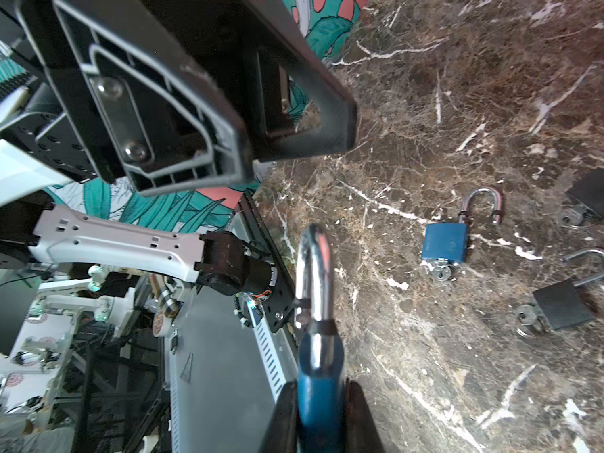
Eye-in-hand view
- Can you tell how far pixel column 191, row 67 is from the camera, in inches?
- roughly 3.0in
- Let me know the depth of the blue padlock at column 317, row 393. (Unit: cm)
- roughly 6.9cm
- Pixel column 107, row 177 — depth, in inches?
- roughly 5.2in
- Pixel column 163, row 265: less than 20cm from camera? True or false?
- false
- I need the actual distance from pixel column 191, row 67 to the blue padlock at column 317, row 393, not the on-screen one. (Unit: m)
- roughly 0.088m
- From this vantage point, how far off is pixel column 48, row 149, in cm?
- roughly 20.5cm
